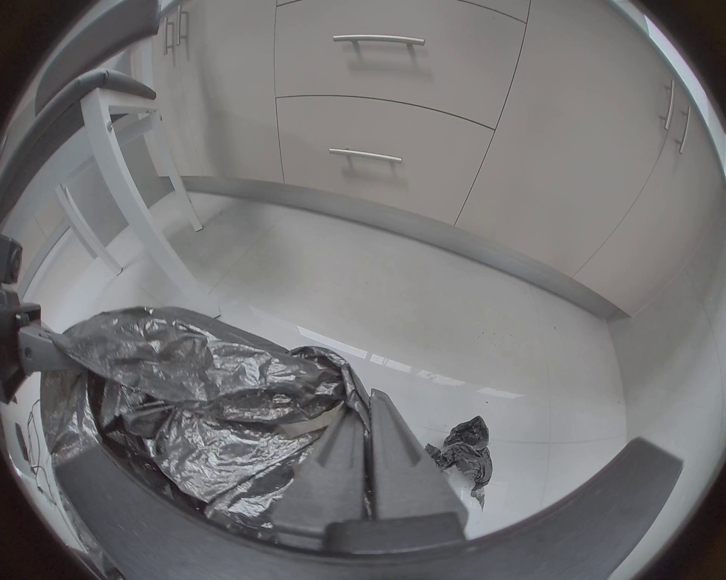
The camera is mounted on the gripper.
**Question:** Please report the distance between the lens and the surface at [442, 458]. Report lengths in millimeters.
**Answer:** Its depth is about 187 mm.

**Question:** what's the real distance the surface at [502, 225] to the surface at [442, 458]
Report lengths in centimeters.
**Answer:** Roughly 45.2 cm in a straight line.

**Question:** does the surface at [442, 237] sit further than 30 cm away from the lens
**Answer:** Yes.

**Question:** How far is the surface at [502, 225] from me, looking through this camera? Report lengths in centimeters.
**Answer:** Maybe 36.8 cm.

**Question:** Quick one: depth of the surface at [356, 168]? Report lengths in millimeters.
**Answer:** 392 mm.

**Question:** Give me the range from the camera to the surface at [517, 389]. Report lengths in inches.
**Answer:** Roughly 12.1 in.

